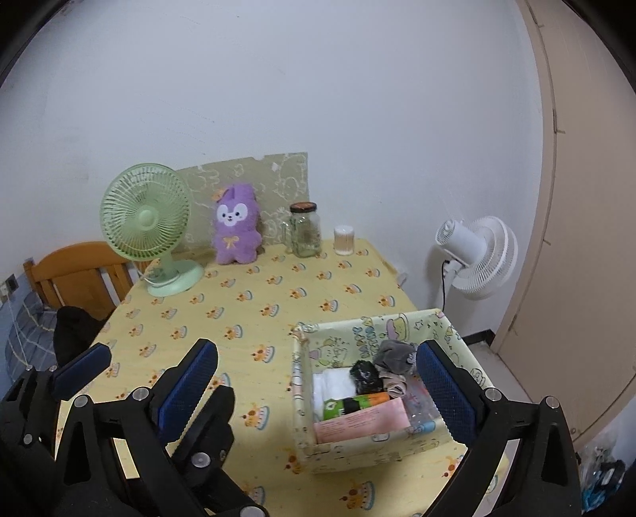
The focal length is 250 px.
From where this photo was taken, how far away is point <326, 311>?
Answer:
Roughly 45.8 centimetres
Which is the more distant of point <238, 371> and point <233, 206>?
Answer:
Point <233, 206>
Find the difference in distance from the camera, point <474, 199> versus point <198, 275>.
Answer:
Roughly 16.2 centimetres
